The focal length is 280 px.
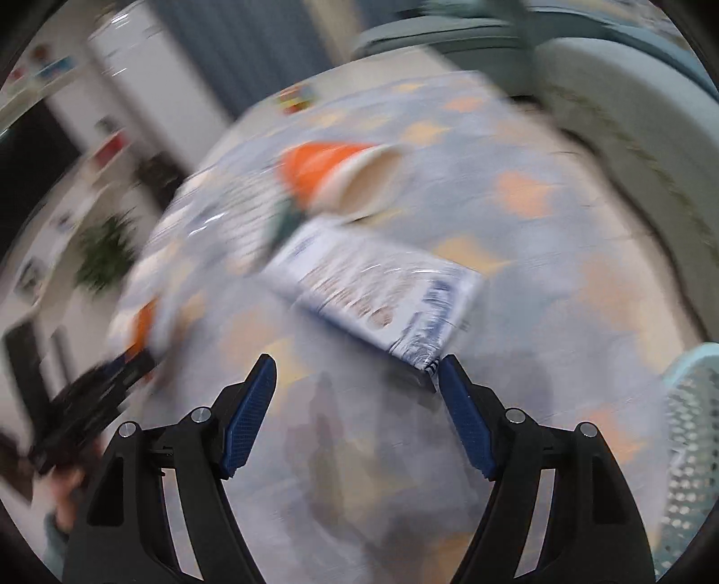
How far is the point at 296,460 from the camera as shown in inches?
5.63

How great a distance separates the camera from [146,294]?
13.58 inches

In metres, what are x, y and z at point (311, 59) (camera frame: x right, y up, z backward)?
(-0.358, 1.712, -1.483)

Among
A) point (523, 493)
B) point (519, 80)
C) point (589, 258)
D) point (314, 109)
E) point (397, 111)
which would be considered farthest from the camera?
point (519, 80)

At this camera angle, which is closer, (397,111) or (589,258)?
(589,258)

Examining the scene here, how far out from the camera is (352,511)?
116 millimetres

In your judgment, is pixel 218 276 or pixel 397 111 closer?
pixel 218 276

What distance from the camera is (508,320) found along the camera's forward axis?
142 millimetres

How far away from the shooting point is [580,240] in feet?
0.48

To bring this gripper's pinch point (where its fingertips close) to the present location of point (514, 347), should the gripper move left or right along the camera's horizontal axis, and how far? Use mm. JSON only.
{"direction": "right", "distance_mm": 84}

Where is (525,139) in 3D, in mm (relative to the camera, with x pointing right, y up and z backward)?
(171, 158, -217)

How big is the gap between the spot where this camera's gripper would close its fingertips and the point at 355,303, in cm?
3.4

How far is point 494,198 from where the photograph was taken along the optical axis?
19.2cm

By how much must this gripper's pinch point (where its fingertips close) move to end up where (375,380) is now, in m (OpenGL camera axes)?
(0.008, -0.014, -0.025)

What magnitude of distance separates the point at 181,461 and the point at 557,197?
10.37 inches

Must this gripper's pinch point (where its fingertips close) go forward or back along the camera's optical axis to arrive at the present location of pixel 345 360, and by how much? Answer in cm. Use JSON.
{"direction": "forward", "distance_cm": 3.9}

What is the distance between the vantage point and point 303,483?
5.24 inches

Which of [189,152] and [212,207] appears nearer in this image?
[212,207]

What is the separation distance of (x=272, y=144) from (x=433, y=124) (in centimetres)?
28.7

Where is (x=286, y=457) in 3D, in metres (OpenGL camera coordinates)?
(-0.046, -0.102, -0.146)

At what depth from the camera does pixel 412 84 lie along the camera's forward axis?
15.09 inches

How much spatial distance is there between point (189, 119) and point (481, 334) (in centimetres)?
218.2

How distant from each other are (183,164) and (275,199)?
199.6 cm

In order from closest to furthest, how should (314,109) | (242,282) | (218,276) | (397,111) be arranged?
(242,282) → (218,276) → (397,111) → (314,109)

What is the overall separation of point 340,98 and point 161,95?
1.79 metres

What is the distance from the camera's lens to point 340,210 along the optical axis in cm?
21.6

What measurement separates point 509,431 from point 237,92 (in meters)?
2.48
